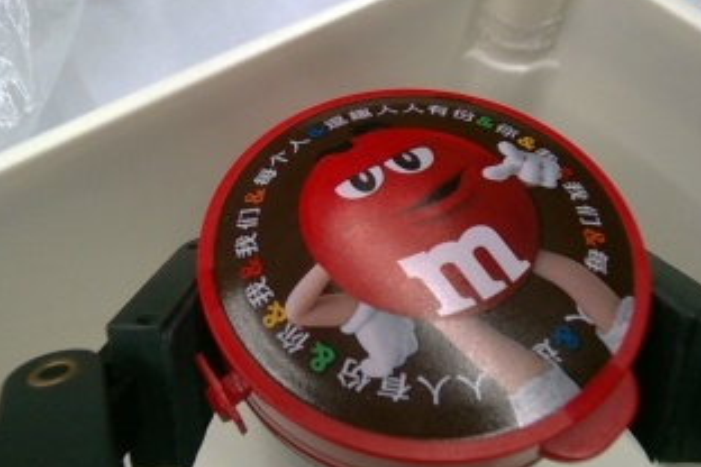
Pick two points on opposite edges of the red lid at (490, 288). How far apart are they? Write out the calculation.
Physical span ≈ 5.8 cm
Opposite edges: (201, 288), (650, 288)
Span in the image = 650 − 201 = 449 px
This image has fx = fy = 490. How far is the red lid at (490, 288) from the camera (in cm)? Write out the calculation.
Distance = focal length × physical span / span in the image = 490 × 5.8 / 449 = 6.3 cm
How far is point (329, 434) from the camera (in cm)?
5.1
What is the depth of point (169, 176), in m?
0.100
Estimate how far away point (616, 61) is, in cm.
10.9
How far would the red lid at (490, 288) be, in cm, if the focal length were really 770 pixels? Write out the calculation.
Distance = focal length × physical span / span in the image = 770 × 5.8 / 449 = 9.9 cm
